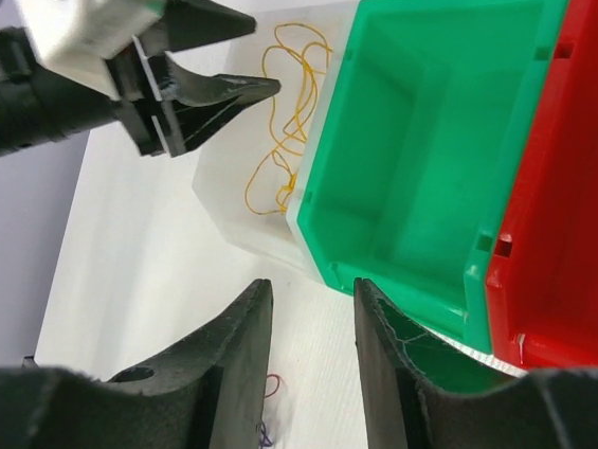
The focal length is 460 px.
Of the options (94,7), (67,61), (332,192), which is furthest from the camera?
(332,192)

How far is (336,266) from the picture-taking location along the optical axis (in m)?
0.300

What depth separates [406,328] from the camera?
97 millimetres

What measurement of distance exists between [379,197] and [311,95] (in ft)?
0.415

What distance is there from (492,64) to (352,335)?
0.207 m

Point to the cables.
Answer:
(266, 439)

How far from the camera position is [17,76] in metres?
0.221

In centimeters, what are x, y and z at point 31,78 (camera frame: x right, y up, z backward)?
(-12.8, 6.9, -22.3)

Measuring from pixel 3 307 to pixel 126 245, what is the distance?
298 mm

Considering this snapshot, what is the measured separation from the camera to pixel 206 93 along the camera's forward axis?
0.828 feet

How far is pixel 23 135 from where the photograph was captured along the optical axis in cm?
23.5

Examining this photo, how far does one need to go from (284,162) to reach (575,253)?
0.242m

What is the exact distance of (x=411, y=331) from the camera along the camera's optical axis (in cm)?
9.5

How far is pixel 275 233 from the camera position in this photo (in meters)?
0.358

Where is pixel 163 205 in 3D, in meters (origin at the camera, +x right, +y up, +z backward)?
(-0.156, 0.021, -0.536)

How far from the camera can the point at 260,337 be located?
11.6 centimetres

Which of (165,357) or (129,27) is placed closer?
(165,357)

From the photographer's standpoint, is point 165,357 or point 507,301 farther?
point 507,301
